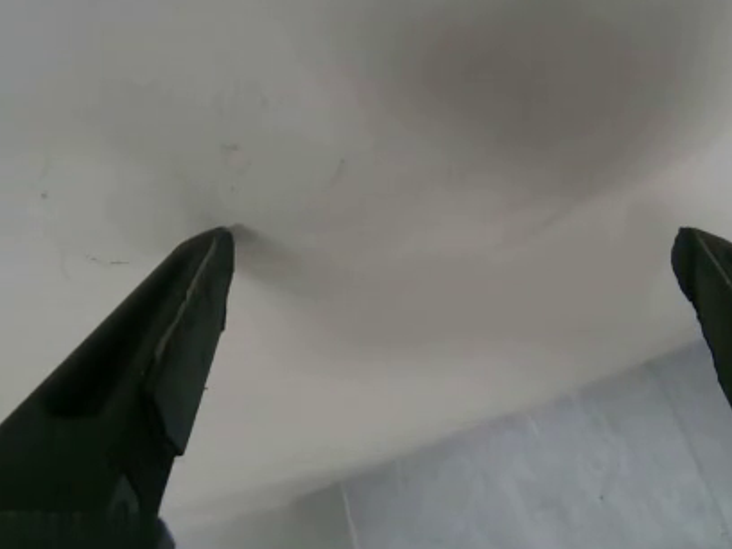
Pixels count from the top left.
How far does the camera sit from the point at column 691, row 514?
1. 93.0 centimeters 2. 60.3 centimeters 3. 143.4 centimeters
2.
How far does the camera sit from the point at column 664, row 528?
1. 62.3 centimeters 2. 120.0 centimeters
1.
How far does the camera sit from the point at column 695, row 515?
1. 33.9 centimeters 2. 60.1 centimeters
2.
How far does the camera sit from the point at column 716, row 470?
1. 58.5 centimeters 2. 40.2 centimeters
1.
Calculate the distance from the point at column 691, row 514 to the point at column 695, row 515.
0.4 centimeters.
